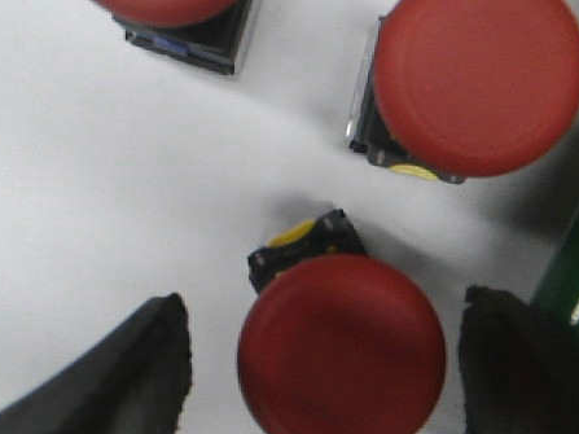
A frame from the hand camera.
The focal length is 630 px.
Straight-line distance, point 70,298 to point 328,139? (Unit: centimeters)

Around 9 centimeters, point to point.

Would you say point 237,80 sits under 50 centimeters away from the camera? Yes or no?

Yes.

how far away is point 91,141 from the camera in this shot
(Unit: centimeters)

It's about 19 centimeters away.

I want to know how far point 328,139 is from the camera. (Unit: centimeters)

I'd estimate 19 centimeters.

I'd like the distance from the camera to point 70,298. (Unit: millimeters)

Maybe 190 millimeters.

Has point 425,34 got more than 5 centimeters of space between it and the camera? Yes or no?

Yes.

